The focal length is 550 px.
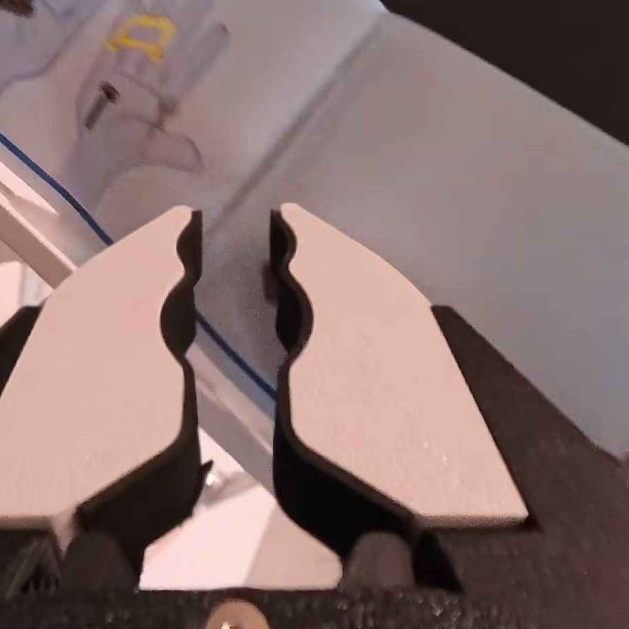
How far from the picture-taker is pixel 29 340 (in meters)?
0.08

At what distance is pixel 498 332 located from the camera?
0.509ft

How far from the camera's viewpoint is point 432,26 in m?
0.14

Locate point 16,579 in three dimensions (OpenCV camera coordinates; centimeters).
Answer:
(-3.1, 2.7, 5.7)

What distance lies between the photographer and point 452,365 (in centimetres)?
8.8

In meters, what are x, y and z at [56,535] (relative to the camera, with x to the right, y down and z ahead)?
(-0.029, 0.024, 0.062)

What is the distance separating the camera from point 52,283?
15.8 centimetres

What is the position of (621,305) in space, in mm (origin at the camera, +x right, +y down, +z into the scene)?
(74, -4, 150)

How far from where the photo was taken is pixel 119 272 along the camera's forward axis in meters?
0.10

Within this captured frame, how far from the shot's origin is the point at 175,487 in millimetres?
73

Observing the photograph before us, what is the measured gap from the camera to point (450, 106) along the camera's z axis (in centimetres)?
14.1

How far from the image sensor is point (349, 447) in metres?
0.07
